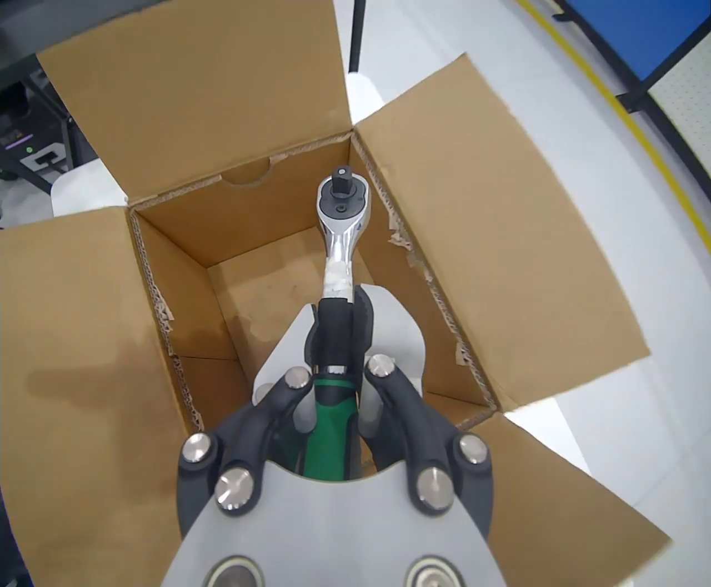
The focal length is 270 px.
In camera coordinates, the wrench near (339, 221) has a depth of 141 millimeters.
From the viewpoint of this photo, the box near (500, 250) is 213 millimeters away.
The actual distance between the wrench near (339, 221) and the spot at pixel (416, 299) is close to 155 millimeters.
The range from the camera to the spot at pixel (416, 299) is 270 millimeters.
